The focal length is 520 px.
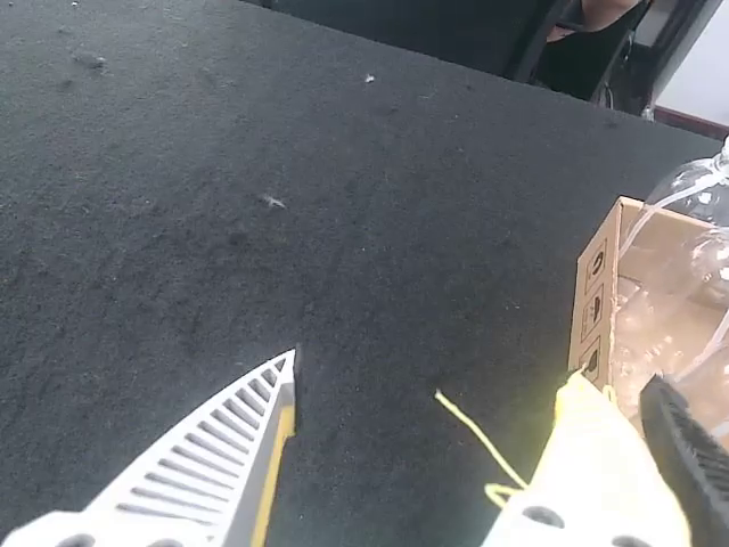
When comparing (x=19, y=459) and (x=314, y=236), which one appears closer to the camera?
(x=19, y=459)

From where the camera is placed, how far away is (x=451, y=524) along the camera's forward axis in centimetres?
21.0

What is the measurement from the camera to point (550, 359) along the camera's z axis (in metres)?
0.258

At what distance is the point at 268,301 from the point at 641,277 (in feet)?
0.634

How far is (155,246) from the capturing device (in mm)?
276

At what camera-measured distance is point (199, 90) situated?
1.169 feet

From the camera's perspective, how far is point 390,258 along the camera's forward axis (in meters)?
0.286

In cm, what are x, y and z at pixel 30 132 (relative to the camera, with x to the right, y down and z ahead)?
(-19.7, -8.2, 31.8)

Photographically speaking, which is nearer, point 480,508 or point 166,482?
point 166,482

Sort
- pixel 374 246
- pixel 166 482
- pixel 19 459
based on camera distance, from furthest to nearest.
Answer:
pixel 374 246
pixel 19 459
pixel 166 482

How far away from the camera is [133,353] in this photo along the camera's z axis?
0.789ft

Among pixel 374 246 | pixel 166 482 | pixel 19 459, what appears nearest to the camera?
pixel 166 482

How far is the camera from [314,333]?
254mm

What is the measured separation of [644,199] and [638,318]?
105 mm

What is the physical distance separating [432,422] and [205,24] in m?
0.347

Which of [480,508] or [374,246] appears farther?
[374,246]

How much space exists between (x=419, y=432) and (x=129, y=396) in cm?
12.9

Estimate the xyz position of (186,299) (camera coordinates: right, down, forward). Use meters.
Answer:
(-0.083, 0.016, 0.259)

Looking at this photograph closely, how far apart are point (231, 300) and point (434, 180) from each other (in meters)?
0.147

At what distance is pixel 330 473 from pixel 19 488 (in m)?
0.123

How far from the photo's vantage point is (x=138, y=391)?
23.0 centimetres

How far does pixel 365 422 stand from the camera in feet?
0.759

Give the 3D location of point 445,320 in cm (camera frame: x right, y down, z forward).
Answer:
(4.8, 2.7, 26.6)
